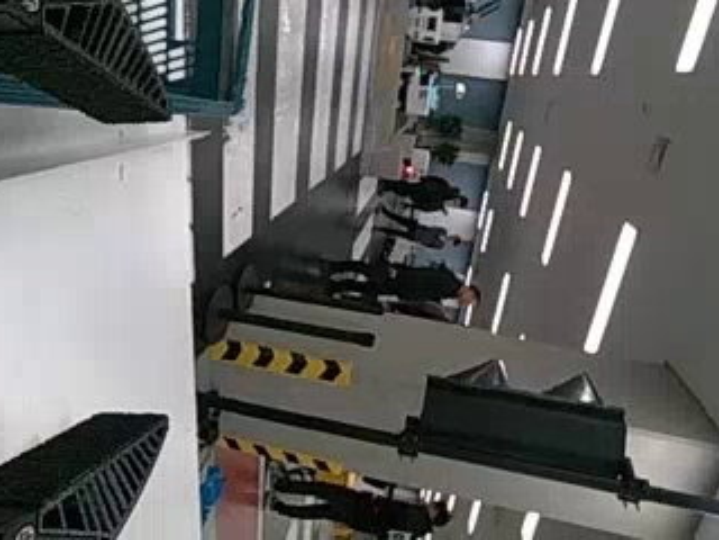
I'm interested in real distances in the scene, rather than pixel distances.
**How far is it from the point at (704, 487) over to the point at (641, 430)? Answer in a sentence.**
The actual distance between the point at (704, 487) and the point at (641, 430) is close to 0.44 m.

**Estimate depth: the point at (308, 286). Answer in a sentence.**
The distance from the camera to the point at (308, 286) is 4.91 m.

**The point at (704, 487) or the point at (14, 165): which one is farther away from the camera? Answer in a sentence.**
Given the point at (704, 487) and the point at (14, 165), the farther one from the lens is the point at (704, 487).

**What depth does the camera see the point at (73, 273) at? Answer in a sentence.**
In this image, the depth of the point at (73, 273) is roughly 0.48 m.

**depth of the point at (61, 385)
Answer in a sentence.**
In this image, the depth of the point at (61, 385) is roughly 0.49 m.

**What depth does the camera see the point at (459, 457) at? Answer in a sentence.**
From where the picture was taken, the point at (459, 457) is about 1.76 m away.

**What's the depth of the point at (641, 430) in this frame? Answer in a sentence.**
The point at (641, 430) lies at roughly 2.43 m from the camera.

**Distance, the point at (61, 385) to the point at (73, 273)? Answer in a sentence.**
The direct distance between the point at (61, 385) and the point at (73, 273) works out to 0.12 m.

